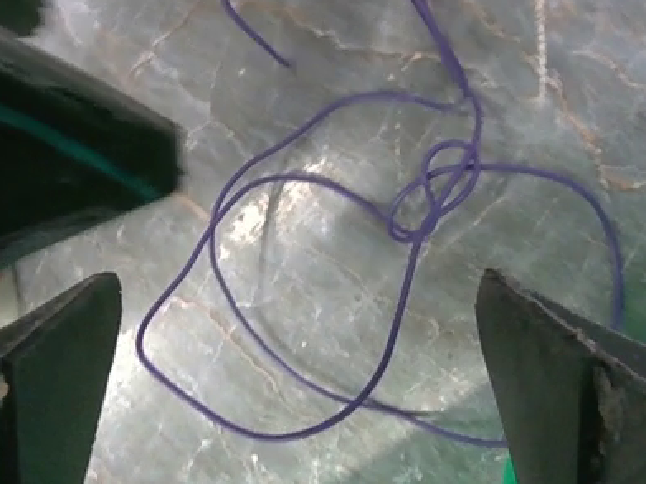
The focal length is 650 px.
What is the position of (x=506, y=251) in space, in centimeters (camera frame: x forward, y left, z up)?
(19.7, -5.5, -0.3)

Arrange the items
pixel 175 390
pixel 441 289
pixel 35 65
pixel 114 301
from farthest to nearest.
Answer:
pixel 175 390
pixel 441 289
pixel 114 301
pixel 35 65

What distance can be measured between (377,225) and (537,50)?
7.1 centimetres

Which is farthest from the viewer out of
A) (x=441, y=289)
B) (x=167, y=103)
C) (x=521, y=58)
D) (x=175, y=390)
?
(x=175, y=390)

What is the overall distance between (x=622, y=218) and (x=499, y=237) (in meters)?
0.03

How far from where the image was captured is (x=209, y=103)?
22.2 cm

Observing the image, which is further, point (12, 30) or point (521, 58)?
point (521, 58)

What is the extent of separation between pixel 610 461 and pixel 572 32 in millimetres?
130

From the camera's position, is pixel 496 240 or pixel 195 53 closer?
pixel 496 240

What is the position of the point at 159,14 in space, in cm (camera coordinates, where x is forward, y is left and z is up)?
(22.2, 5.8, 8.0)

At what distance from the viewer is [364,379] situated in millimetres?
220

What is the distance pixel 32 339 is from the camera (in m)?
0.10

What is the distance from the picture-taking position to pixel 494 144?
0.19 metres

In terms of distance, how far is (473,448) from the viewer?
21.2 cm

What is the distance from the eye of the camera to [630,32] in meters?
0.18

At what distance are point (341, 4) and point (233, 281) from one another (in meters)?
0.10

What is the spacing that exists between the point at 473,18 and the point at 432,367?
10.9 centimetres

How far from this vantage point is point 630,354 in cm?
9.8

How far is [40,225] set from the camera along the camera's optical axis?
9.4 cm

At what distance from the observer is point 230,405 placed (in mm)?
240

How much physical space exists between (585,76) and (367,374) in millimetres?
115

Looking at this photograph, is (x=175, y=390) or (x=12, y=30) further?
(x=175, y=390)

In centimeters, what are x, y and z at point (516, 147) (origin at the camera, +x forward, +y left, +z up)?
(19.1, -5.7, 2.8)
